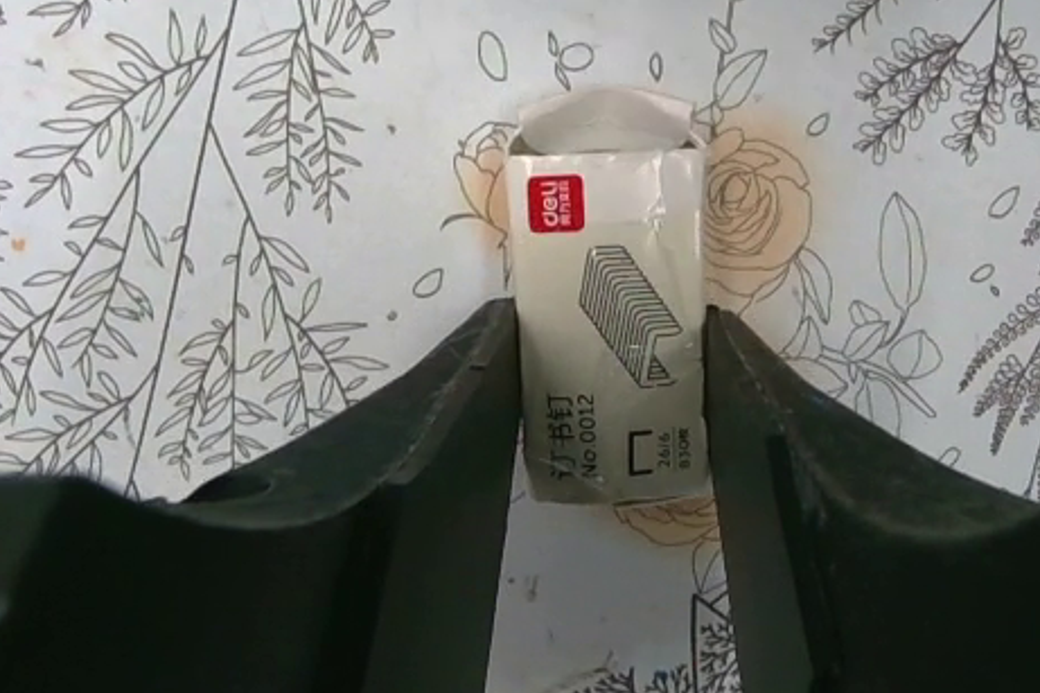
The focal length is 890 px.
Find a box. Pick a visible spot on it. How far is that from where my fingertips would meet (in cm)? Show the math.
Where the fingertips would meet: at (612, 325), depth ~ 14.9 cm
Box: at (605, 163), depth ~ 13.0 cm
Ahead = object depth - fingertip depth = 13.0 - 14.9 = -1.9 cm
Right of the fingertips ~ -0.1 cm
Down from the fingertips ~ -2.6 cm
Distance = sqrt(ahead**2 + right**2 + down**2) = sqrt((-1.9)**2 + (-0.1)**2 + (-2.6)**2) = 3.2 cm
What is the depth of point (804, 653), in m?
0.070
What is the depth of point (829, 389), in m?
0.157
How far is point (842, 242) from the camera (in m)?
0.155
